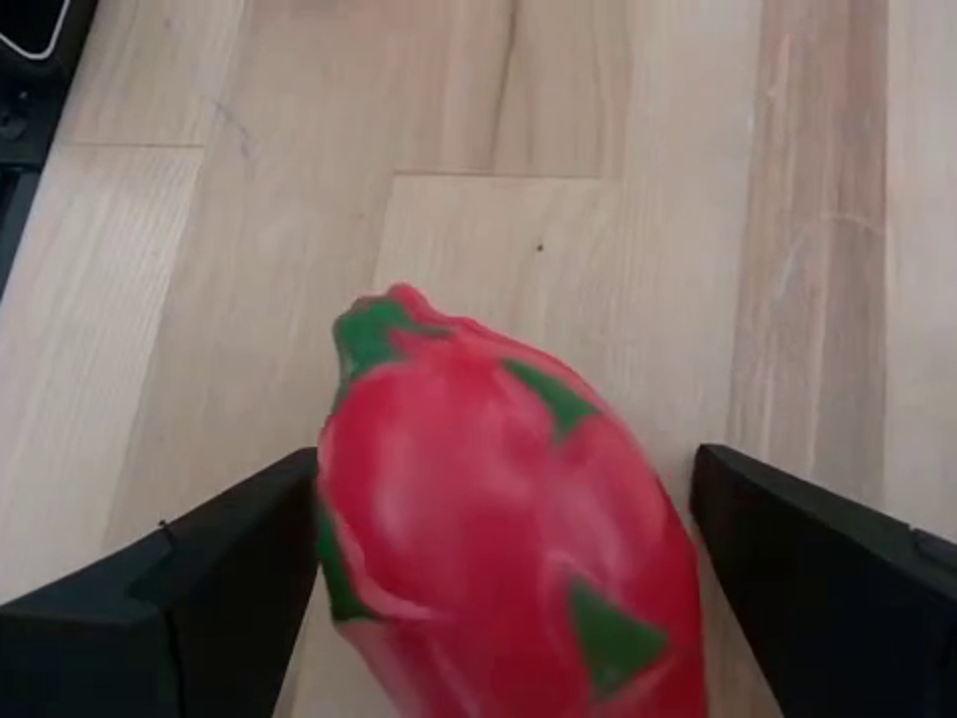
How far apart sideways are the gripper tips and the dragon fruit, and in what direction? Roughly is fine.
5 millimetres to the left
What distance separates the dragon fruit from the camera? Roughly is fine.
71 millimetres
